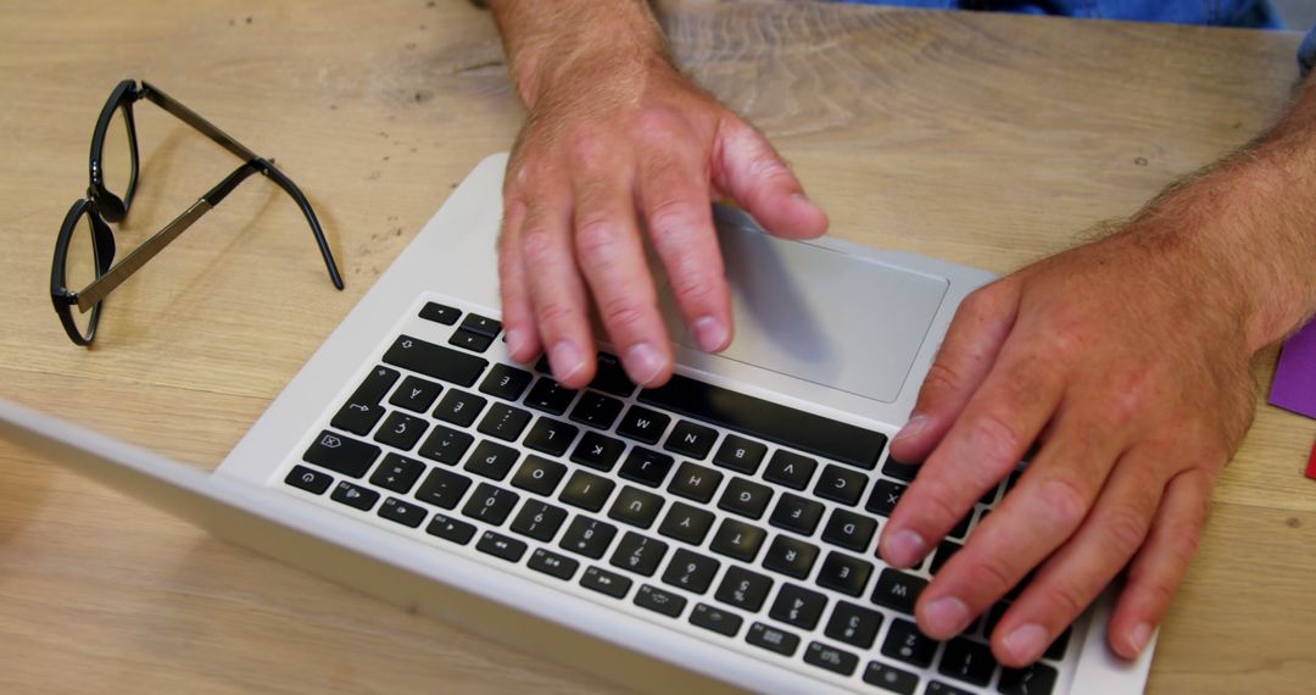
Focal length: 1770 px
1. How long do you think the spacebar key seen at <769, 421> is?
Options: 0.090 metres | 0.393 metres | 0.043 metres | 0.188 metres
0.090 metres
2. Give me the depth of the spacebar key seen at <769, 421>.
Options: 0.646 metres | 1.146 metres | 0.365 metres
0.646 metres
